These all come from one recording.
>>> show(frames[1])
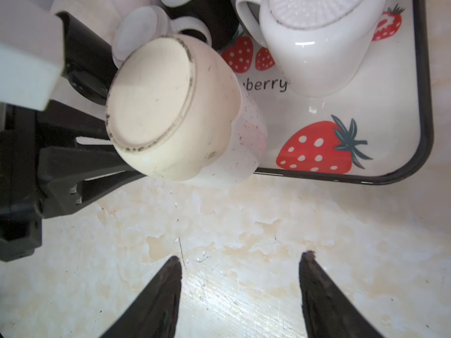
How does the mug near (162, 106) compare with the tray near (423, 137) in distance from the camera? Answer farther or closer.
Closer
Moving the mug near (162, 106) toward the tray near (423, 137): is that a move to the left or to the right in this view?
Right
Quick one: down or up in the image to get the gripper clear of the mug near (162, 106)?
Down
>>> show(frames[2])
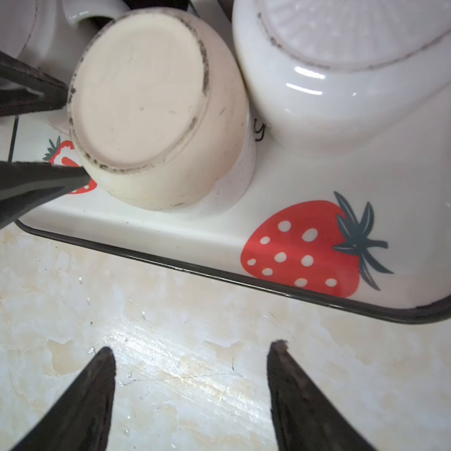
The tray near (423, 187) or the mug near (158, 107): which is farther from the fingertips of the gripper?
The tray
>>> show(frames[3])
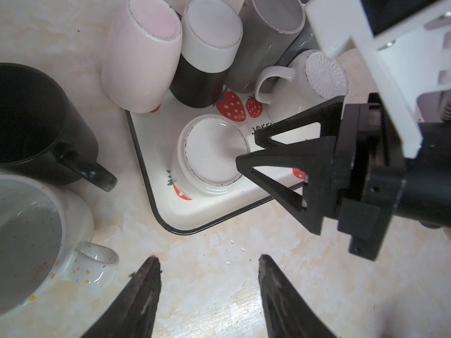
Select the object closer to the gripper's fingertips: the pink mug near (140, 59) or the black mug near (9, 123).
The pink mug
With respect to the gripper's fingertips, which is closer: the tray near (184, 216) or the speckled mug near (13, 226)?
The tray
